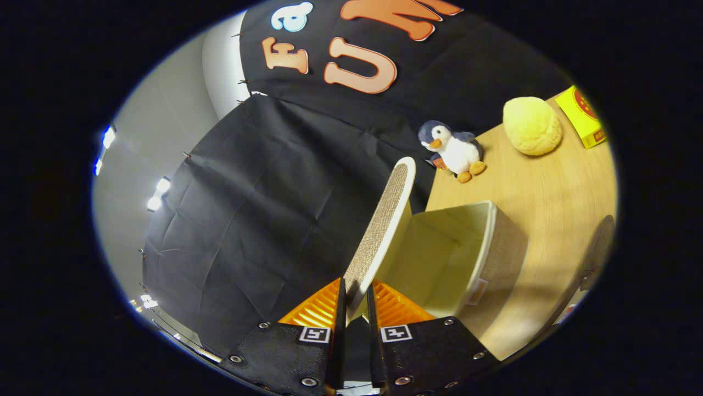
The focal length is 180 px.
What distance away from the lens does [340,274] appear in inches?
29.30

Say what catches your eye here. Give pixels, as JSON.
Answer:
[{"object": "wooden table", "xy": [554, 192]}, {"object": "lid", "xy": [381, 231]}, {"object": "storage box", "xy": [483, 241]}]

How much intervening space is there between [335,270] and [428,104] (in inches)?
35.13

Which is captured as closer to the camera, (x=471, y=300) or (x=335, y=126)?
(x=471, y=300)

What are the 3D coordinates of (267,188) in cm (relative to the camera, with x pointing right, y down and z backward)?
(-42.7, -9.3, -78.8)

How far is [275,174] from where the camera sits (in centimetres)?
82.0

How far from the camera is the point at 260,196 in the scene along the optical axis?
76.8 centimetres

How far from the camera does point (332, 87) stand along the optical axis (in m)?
0.695

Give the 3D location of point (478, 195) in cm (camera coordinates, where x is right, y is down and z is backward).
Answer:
(32.5, -3.0, -40.6)

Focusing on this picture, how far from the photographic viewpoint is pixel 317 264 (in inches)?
28.94

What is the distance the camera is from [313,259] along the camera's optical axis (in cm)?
73.9

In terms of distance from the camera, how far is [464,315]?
12.9 centimetres

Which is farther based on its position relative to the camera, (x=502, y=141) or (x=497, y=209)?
(x=502, y=141)

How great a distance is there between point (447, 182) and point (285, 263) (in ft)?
2.442

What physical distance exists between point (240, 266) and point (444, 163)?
0.932m

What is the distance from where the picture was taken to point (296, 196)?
0.810 m

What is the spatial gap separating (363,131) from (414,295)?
0.912 meters

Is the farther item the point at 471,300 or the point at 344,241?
the point at 344,241
